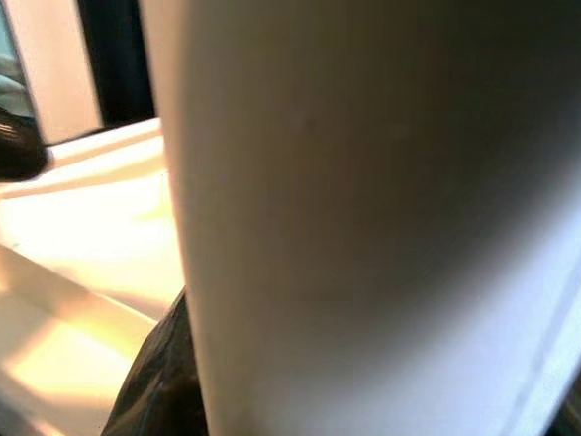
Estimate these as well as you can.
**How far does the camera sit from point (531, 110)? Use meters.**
0.039 meters

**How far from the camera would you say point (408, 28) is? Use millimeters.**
35 millimeters

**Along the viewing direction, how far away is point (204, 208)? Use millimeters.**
50 millimeters

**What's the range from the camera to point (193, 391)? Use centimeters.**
6.3 centimeters

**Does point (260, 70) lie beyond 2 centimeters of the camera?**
yes

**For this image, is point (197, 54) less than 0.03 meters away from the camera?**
no

